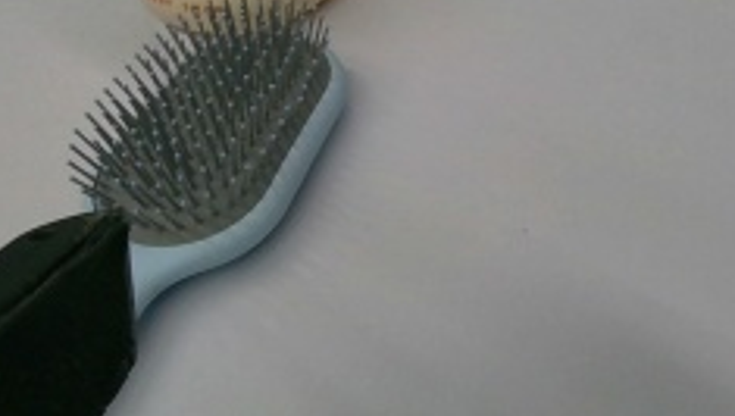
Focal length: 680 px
what is distance of the hairbrush at (204,139) to the camera
Roughly is fine. (Use "NOT_FOUND" if it's out of view.)
=> About 23 cm.
how far is it the spot at (214,245) to the spot at (164,364)
Roughly is fine.
=> About 4 cm apart.
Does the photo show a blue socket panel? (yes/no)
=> no
